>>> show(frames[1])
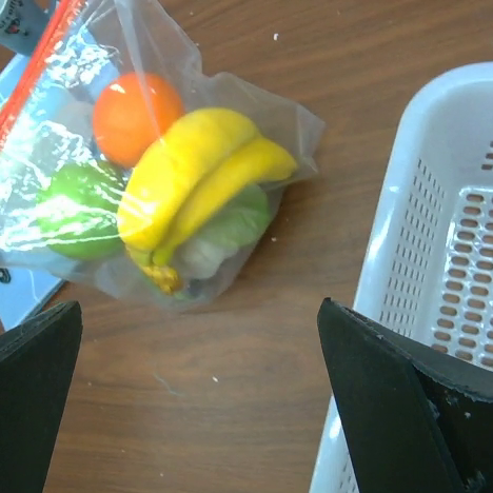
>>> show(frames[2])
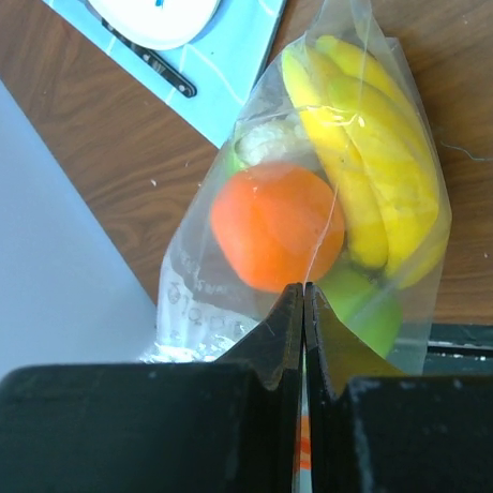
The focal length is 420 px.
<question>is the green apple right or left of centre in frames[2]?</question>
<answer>Right.</answer>
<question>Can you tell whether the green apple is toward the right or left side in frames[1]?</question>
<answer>Left.</answer>
